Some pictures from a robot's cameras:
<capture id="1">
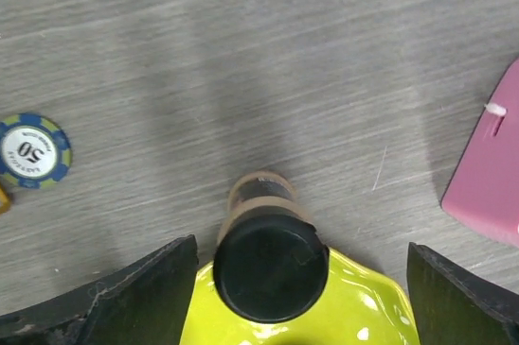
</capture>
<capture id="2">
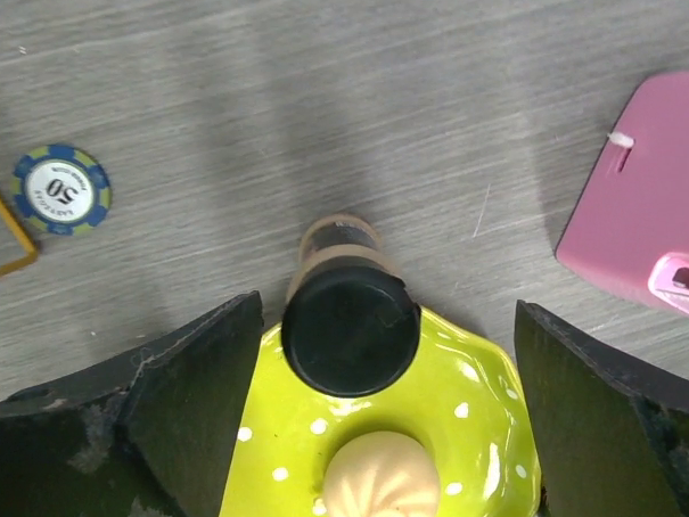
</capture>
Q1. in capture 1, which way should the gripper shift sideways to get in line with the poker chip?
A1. Left

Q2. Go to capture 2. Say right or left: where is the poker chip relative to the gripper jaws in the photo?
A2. Left

